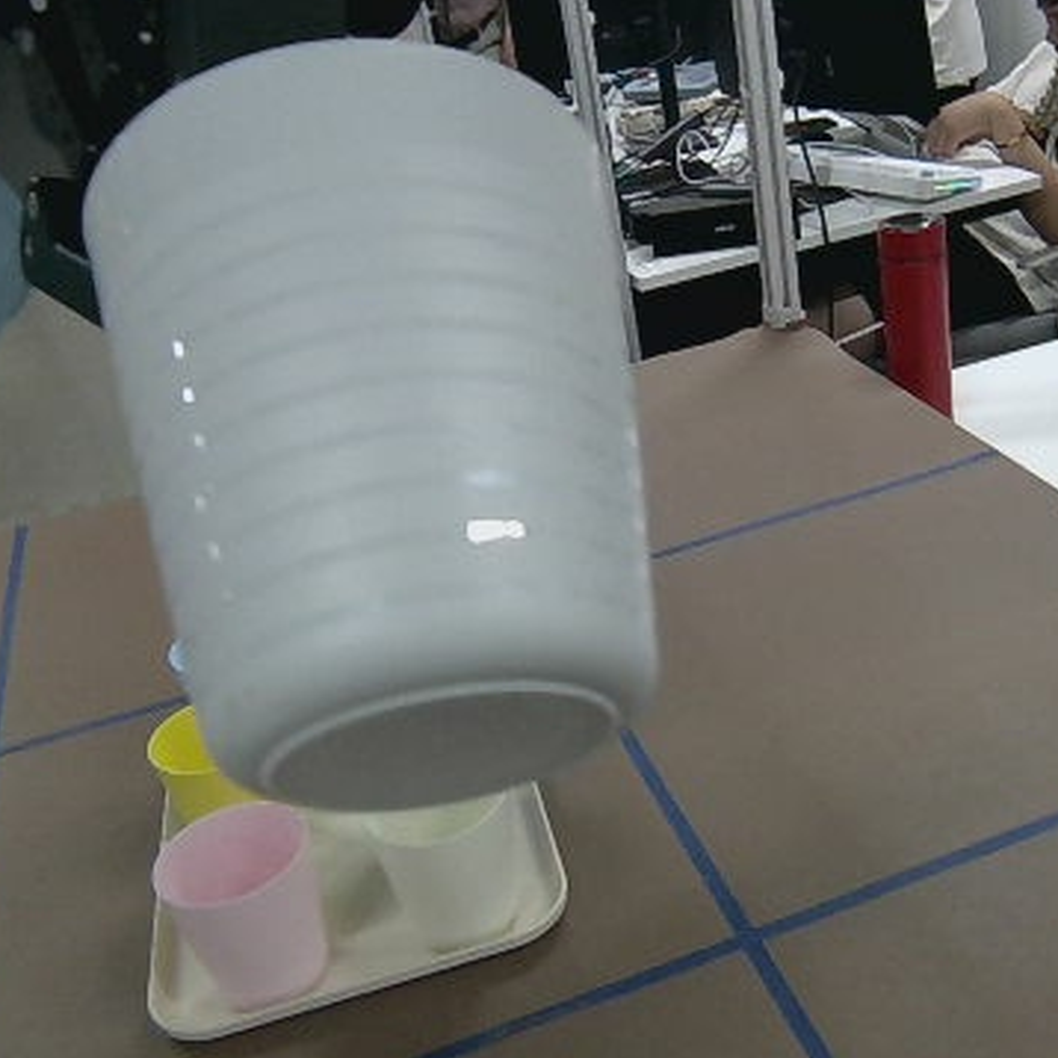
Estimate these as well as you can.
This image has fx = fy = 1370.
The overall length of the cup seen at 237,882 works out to 9.9 centimeters.
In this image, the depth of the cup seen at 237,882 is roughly 71.1 centimeters.
